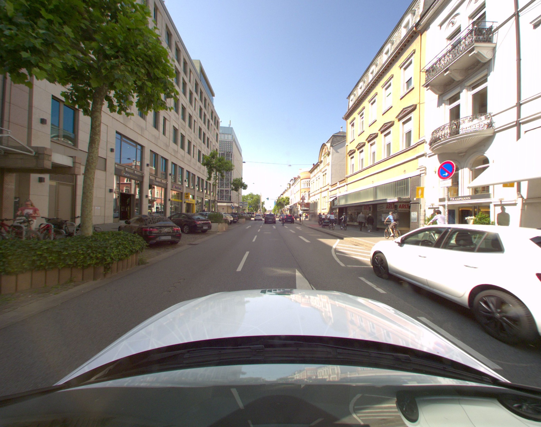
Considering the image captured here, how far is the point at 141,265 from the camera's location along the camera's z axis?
20.4 feet

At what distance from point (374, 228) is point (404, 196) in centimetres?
521

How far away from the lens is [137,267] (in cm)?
610

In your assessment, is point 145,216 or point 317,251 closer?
point 317,251

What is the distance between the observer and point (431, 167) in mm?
12947

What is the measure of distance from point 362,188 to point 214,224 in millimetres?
15801

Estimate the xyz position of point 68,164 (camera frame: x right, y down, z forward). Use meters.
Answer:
(-10.18, -2.32, 10.00)

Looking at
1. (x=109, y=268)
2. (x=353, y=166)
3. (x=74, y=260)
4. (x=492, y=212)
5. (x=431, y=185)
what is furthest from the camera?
(x=353, y=166)

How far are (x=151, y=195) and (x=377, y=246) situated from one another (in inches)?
954

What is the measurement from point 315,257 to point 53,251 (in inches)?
269

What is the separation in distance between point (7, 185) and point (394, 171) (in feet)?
80.0

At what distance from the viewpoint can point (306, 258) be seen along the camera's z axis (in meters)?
6.91

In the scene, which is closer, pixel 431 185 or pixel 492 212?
pixel 492 212

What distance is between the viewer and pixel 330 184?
34357mm

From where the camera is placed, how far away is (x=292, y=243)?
34.6 feet

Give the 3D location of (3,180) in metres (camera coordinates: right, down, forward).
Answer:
(-13.39, -1.57, 10.02)

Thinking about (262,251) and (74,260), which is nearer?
(74,260)

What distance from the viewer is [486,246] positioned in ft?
9.52

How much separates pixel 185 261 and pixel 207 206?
39.6 metres

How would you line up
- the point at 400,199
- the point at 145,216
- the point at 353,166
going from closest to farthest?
1. the point at 400,199
2. the point at 145,216
3. the point at 353,166

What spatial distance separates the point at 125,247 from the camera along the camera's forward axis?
17.9 feet

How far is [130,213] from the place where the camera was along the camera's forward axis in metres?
19.9

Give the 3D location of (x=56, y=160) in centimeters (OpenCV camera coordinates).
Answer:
(-1015, -239, 943)
